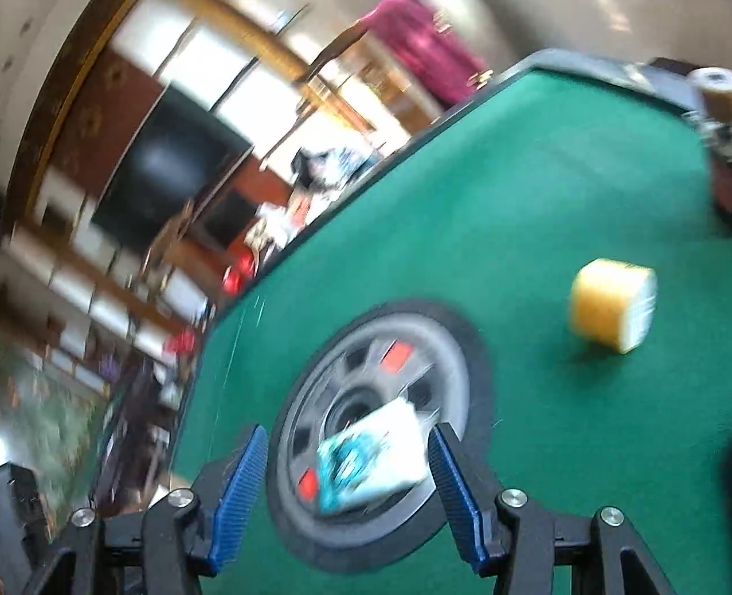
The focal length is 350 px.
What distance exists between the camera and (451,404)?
21.4cm

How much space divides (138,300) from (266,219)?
1.56 meters

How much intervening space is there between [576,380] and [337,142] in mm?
1815

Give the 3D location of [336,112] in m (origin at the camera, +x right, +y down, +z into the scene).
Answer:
(-0.160, -1.098, 1.877)

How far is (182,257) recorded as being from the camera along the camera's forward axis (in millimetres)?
1074

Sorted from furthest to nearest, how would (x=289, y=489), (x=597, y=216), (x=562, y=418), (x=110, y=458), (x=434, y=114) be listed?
(x=110, y=458) → (x=434, y=114) → (x=289, y=489) → (x=597, y=216) → (x=562, y=418)

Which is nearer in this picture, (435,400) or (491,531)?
(491,531)

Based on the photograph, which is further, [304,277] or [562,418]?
[304,277]

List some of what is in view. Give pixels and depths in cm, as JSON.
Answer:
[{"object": "teal-and-white packet", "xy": [371, 458], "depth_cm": 20.3}, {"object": "yellow cylinder", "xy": [613, 304], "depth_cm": 13.5}, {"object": "green counter", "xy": [523, 206], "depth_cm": 27.5}, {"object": "silver round hub", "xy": [450, 369], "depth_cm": 23.2}]

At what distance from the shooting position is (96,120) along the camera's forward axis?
5.446 ft

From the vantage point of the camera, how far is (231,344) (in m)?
0.58

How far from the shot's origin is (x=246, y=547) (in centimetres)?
25.1

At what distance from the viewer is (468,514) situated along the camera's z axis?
0.227 ft

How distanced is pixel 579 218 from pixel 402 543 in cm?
25.1

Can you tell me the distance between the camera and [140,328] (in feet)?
8.92

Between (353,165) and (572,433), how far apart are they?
5.852 ft

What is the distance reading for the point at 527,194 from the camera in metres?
0.28

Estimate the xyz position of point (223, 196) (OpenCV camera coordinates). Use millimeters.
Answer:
(-944, -701, 2181)
